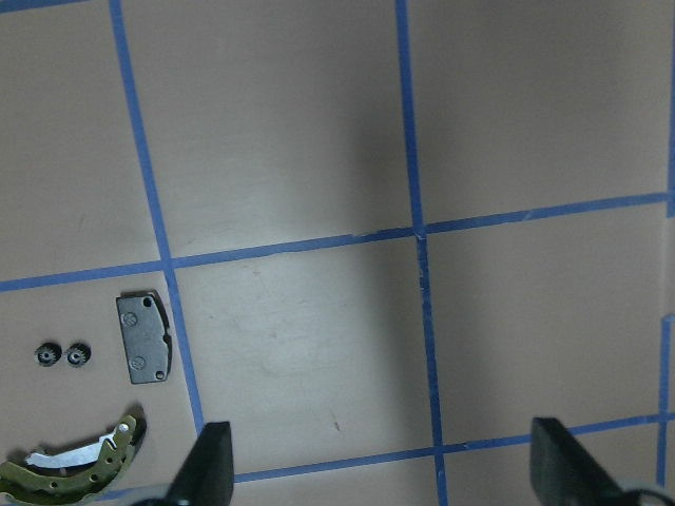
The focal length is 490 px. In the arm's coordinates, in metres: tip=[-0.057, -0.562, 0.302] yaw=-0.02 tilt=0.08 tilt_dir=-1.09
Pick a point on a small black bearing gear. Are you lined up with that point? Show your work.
Small black bearing gear: at (47, 353)
Going straight down, the gripper lands at: (343, 257)
Error right in the image ≈ -0.288 m
Error up in the image ≈ -0.087 m
Image right, in the arm's axes = (cos(yaw), sin(yaw)) = (cos(-0.02), sin(-0.02)) = (1.000, -0.020)
Image up, in the arm's axes = (-sin(yaw), cos(yaw)) = (0.020, 1.000)
Move = error right * image right + error up * image up = -0.288 * (1.000, -0.020) + (-0.087) * (0.020, 1.000) = (-0.290, -0.081) m
Target = tip + move = (-0.057, -0.562) + (-0.290, -0.081) = (-0.347, -0.643) m
Length of the move = sqrt((-0.290)^2 + (-0.081)^2) = 0.301 m
Lined up (within 0.02 m)? 0.301 >= 0.02, so no
